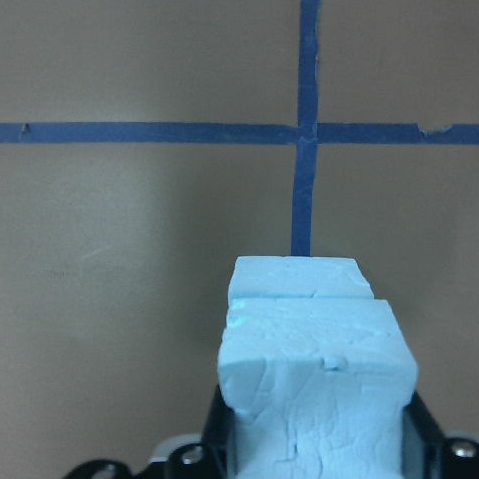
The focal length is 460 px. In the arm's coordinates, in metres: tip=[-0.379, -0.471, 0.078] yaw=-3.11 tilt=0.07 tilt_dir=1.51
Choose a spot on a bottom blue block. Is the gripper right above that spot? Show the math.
Bottom blue block: at (299, 278)
Spot straight below the gripper: (312, 407)
Gap right in the picture: about -0.002 m
Gap up in the picture: about 0.030 m
Picture right, in the arm's axes = (cos(yaw), sin(yaw)) = (cos(-3.11), sin(-3.11)) = (-1.000, -0.032)
Picture up, in the arm's axes = (-sin(yaw), cos(yaw)) = (0.032, -1.000)
Move = gap right * picture right + gap up * picture up = -0.002 * (-1.000, -0.032) + 0.030 * (0.032, -1.000) = (0.003, -0.030) m
Target = tip + move = (-0.379, -0.471) + (0.003, -0.030) = (-0.376, -0.501) m
Distance to move = sqrt(0.003^2 + (-0.030)^2) = 0.030 m
Lined up (within 0.02 m)? 0.030 >= 0.02, so no
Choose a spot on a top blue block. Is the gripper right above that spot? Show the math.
Top blue block: at (316, 383)
Spot straight below the gripper: (312, 407)
Gap right in the picture: about 0.000 m
Gap up in the picture: about 0.017 m
Picture right, in the arm's axes = (cos(yaw), sin(yaw)) = (cos(-3.11), sin(-3.11)) = (-1.000, -0.032)
Picture up, in the arm's axes = (-sin(yaw), cos(yaw)) = (0.032, -1.000)
Move = gap right * picture right + gap up * picture up = 0.000 * (-1.000, -0.032) + 0.017 * (0.032, -1.000) = (0.001, -0.017) m
Target = tip + move = (-0.379, -0.471) + (0.001, -0.017) = (-0.378, -0.488) m
Distance to move = sqrt(0.001^2 + (-0.017)^2) = 0.017 m
Lined up (within 0.02 m)? 0.017 < 0.02, so yes
